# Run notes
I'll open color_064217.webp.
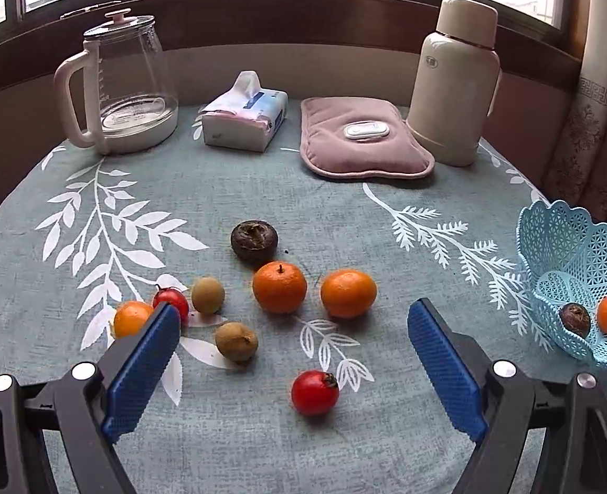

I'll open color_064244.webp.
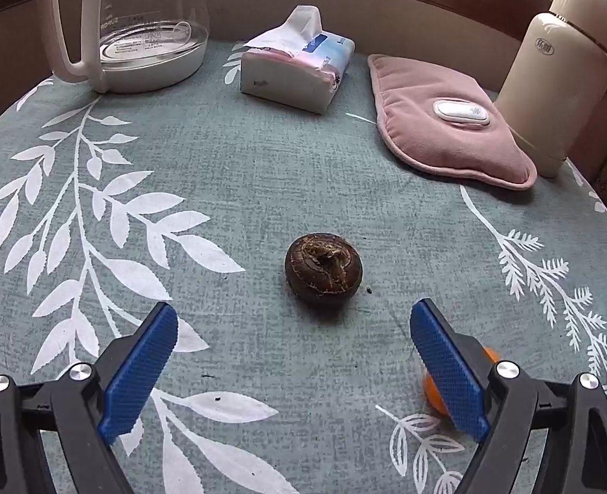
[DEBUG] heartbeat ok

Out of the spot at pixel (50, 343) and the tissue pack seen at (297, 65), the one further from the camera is the tissue pack seen at (297, 65).
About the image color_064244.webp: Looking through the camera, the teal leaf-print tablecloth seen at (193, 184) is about 20.7 cm away.
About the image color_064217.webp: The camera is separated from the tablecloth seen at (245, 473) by 15.5 cm.
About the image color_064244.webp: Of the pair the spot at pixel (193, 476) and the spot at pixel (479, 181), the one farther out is the spot at pixel (479, 181).
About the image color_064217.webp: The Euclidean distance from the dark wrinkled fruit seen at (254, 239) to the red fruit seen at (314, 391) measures 14.1 cm.
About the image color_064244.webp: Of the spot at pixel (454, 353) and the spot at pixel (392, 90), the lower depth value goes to the spot at pixel (454, 353).
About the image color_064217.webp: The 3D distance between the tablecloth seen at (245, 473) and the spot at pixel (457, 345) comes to 14.8 cm.
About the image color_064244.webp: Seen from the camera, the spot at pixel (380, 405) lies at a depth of 14.4 cm.
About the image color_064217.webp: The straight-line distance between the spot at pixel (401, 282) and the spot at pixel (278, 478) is 18.7 cm.
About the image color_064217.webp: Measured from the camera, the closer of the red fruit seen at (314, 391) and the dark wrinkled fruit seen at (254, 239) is the red fruit.
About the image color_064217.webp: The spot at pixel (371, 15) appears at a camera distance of 50.3 cm.
